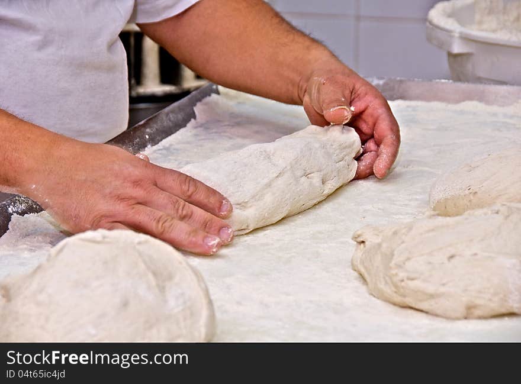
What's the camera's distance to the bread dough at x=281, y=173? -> approximately 98.0 cm
